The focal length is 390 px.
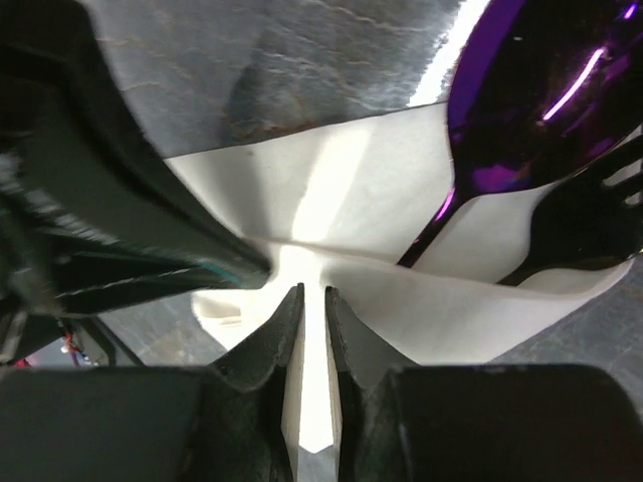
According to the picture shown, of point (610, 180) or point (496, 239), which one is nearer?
point (610, 180)

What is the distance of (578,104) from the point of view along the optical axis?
0.289 ft

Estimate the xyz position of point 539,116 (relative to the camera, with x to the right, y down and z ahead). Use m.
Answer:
(0.053, -0.030, 0.094)

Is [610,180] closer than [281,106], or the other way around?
[610,180]

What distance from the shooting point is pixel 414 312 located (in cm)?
13.8

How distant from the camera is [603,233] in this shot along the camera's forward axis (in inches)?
3.75

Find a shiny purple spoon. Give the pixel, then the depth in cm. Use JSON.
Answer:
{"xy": [522, 100], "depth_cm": 9.4}

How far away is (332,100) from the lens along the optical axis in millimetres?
126

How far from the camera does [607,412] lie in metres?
0.032

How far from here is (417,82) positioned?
10.8 centimetres

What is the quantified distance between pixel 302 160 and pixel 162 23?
0.270ft

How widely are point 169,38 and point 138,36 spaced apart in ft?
0.073

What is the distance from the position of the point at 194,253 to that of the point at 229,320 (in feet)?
0.326

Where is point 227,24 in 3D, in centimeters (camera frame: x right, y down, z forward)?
(-3.2, -7.7, 13.8)

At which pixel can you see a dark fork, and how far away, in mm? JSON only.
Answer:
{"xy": [593, 216], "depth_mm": 95}

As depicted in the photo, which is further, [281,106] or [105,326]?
[105,326]

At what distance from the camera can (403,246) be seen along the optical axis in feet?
0.435

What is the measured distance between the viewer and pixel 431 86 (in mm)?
106

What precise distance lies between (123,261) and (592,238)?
0.145m
